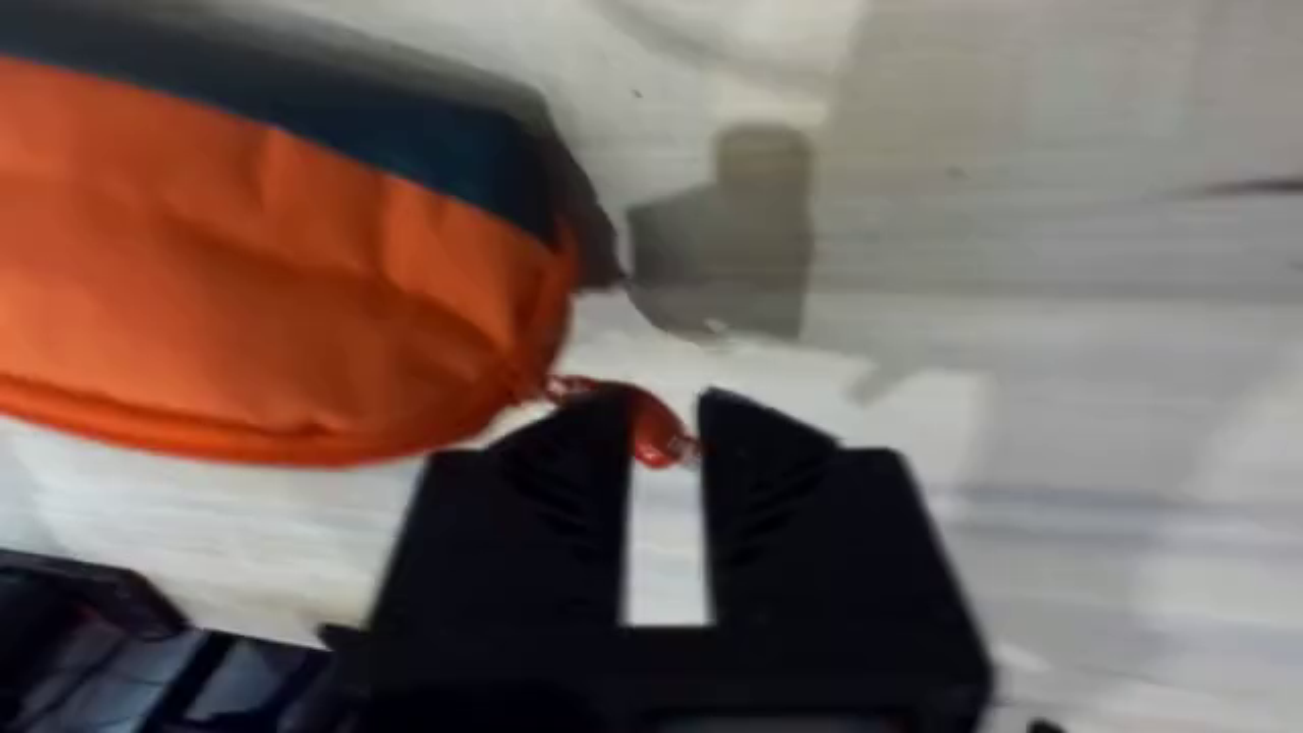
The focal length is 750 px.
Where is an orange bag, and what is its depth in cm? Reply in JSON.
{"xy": [288, 282], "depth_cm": 17.2}
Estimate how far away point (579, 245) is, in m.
0.222
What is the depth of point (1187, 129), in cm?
16.1
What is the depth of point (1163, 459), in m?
0.226
